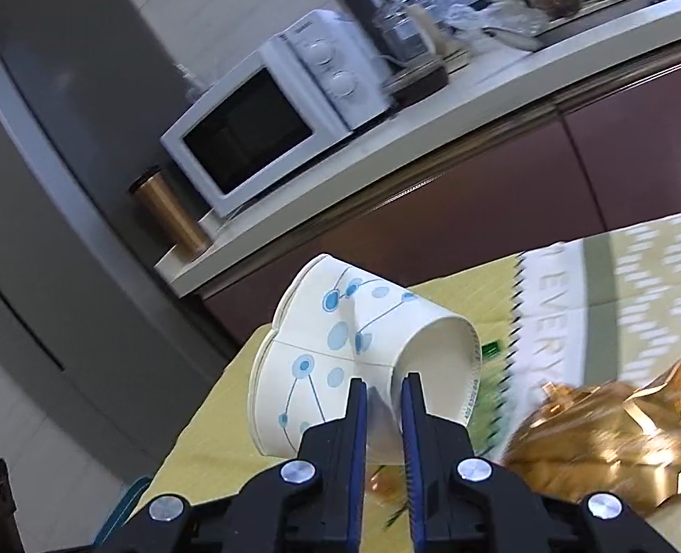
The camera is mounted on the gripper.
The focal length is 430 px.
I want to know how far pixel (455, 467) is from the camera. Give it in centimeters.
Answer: 7.7
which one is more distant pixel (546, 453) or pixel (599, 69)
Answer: pixel (599, 69)
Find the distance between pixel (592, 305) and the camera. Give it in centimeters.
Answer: 23.3
